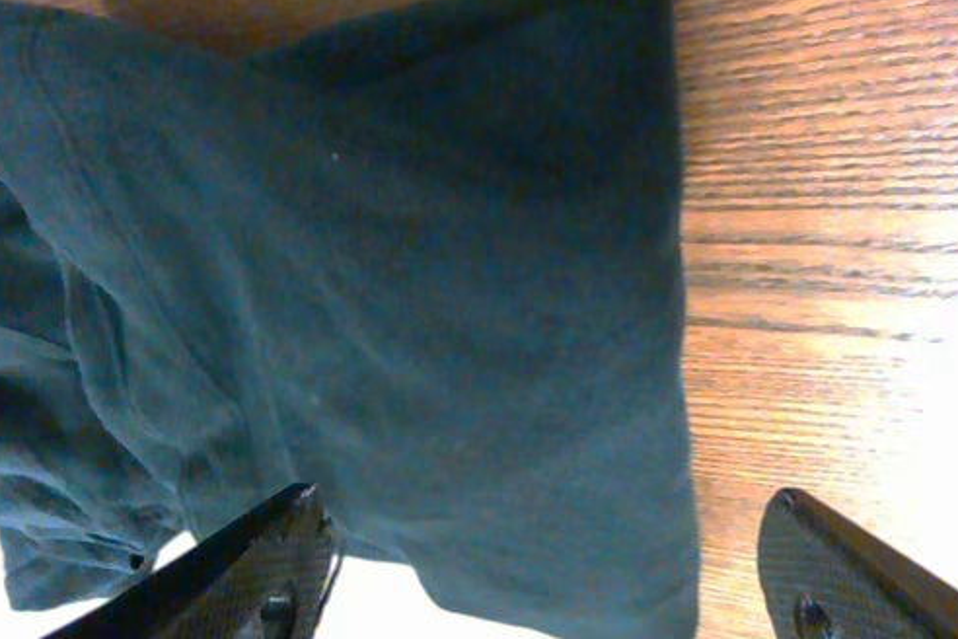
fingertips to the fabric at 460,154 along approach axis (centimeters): 7.3
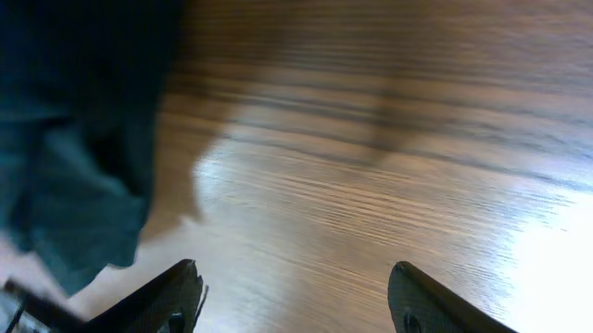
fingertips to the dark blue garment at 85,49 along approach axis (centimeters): 5.3
